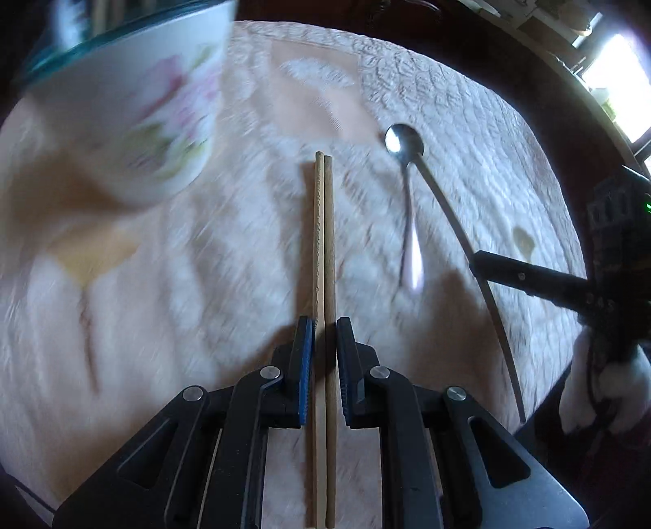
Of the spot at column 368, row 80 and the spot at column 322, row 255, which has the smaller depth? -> The spot at column 322, row 255.
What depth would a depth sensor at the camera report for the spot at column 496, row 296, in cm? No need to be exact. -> About 17 centimeters.
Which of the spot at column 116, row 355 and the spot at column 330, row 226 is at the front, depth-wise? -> The spot at column 116, row 355.
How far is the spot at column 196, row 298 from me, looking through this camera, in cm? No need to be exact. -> About 12 centimeters.
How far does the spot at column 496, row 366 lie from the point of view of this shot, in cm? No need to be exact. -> About 15 centimeters.
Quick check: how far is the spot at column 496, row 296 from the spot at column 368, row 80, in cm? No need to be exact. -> About 25 centimeters.
